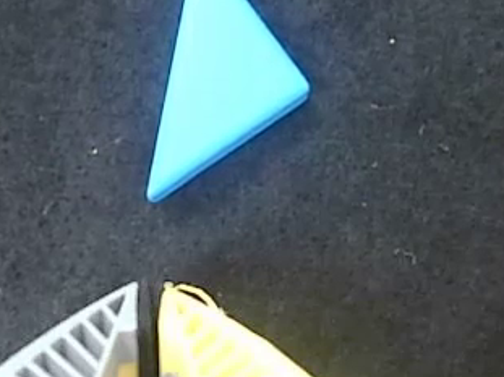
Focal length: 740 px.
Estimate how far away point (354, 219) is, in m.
0.131
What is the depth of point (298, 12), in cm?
13.5
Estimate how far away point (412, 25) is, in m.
0.133
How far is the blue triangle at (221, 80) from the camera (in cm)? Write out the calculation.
Physical span ≈ 2.4 cm
Edge pixels: (168, 70), (307, 97)
Apparent span = sqrt((307 - 168)^2 + (97 - 70)^2) = 142 px
Distance from the camera = focal length * physical span / apparent span = 740 * 2.4 / 142 = 12.5 cm
